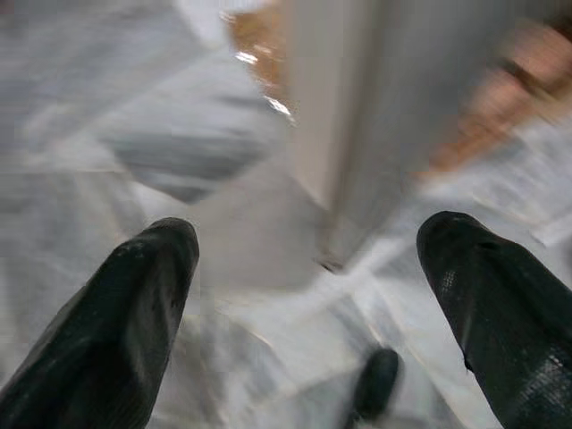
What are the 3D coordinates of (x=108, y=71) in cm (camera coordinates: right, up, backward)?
(-44.2, 35.9, -89.1)

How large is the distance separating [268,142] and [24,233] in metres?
0.601

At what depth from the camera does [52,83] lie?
898 mm

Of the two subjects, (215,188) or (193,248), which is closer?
(193,248)

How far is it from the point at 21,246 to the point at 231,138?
54.2 cm

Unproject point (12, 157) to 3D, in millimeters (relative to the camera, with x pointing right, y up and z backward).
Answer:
(-658, 140, -865)

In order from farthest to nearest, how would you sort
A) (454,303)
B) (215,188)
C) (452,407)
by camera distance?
(215,188) > (452,407) > (454,303)

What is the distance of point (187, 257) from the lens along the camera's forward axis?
0.307 ft

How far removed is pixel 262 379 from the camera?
64.8 cm

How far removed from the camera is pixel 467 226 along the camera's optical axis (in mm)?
88

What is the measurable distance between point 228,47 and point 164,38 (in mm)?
169

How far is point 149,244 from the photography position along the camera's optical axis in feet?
0.254

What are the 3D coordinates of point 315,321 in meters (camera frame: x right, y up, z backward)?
(0.052, -0.194, -0.668)

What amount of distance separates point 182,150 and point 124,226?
21.3cm

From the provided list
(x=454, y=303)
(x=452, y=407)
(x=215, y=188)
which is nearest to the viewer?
(x=454, y=303)

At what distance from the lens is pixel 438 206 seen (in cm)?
71.3

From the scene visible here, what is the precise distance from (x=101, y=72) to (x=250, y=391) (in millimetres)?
813

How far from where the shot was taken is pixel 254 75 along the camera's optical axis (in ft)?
2.789

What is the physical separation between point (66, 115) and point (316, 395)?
84.4cm

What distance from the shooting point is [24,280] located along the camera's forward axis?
819mm

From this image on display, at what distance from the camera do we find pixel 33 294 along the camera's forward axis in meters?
0.812

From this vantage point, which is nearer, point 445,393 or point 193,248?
point 193,248

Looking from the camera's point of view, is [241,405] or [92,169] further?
[92,169]
